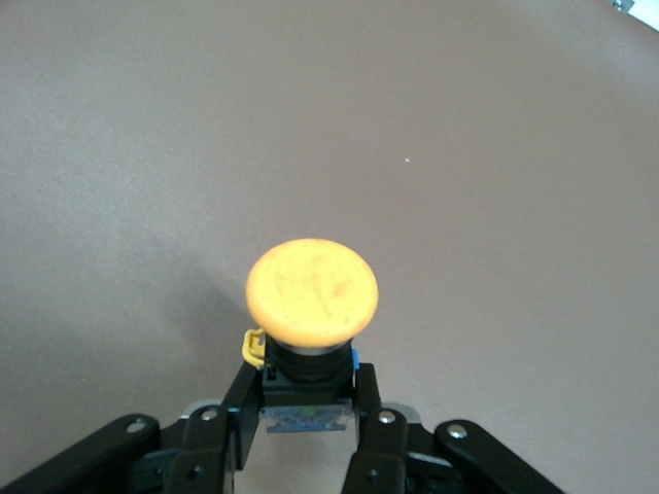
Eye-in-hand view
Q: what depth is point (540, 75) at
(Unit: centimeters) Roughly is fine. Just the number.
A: 32
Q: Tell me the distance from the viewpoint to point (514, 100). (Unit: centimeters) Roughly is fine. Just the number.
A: 30
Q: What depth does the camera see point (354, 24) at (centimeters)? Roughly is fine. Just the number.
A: 30
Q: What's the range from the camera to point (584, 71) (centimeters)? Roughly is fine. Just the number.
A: 33
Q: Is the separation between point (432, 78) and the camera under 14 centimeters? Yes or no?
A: no
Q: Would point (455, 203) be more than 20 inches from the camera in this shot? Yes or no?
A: no
